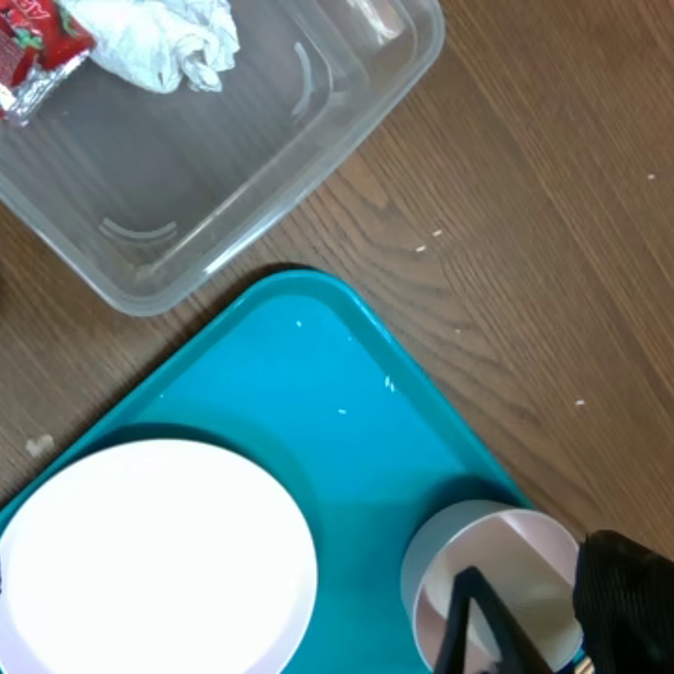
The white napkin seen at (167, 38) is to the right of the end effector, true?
No
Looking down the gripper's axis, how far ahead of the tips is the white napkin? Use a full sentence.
Projected onto the approach axis, the distance from the fingertips to the white napkin comes to 0.240 meters.
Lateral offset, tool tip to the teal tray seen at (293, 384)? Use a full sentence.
To line the gripper up with the teal tray, it needs to move 0.002 meters right.
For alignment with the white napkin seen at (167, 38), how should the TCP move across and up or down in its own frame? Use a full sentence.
Aligning the claw with the white napkin seen at (167, 38) in the gripper frame takes 0.056 meters left and 0.074 meters up.
